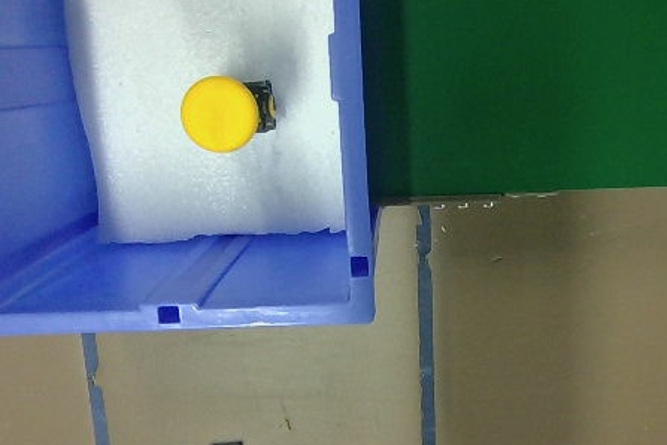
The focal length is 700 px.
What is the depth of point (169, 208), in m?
0.445
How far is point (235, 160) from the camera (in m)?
0.437
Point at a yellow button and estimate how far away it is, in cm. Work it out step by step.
Position in the image: (220, 108)
Edges: (181, 114), (258, 114)
Size in the image = 258 - 181 = 77 px
Physical size ~ 3.9 cm
Distance = focal length * physical size / size in the image = 700 * 3.9 / 77 = 35.5 cm
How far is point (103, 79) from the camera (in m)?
0.427
